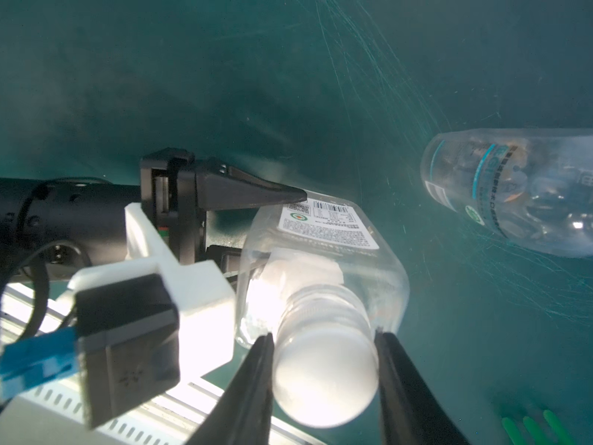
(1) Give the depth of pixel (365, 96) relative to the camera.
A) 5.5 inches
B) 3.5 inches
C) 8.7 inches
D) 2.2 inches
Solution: C
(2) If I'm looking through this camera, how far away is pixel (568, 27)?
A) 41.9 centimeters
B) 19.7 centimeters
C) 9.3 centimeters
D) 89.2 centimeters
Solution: B
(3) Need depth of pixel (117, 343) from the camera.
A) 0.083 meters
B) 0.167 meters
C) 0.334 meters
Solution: A
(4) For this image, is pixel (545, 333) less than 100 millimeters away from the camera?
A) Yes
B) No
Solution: B
